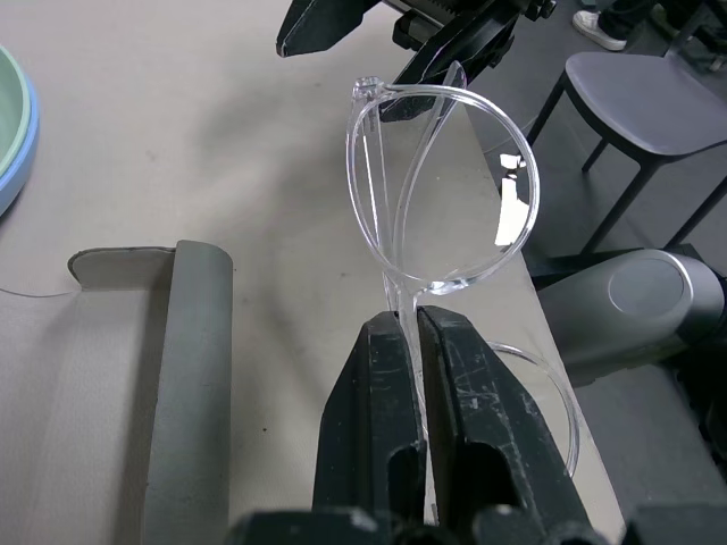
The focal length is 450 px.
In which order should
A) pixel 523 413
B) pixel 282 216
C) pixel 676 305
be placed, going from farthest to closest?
pixel 676 305 > pixel 282 216 > pixel 523 413

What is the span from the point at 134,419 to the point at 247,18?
0.822 feet

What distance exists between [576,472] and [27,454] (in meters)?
0.185

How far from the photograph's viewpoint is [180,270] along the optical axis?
150 mm

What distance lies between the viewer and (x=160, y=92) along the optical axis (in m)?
0.235

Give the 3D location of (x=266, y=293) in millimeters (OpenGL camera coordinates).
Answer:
(-40, -8, -183)

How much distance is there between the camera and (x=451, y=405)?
6.7 centimetres

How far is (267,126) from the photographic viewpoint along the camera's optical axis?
0.767 feet

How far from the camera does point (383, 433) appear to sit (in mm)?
62

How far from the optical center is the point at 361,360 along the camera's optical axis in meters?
0.076

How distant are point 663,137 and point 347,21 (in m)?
0.940

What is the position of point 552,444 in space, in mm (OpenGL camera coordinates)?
(27, -24, -63)

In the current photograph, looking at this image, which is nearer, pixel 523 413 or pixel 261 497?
pixel 523 413

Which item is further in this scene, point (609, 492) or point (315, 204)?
point (315, 204)

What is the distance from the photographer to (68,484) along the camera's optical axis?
0.139m

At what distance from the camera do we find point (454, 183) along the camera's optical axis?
0.630 feet

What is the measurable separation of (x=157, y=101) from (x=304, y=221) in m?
0.108
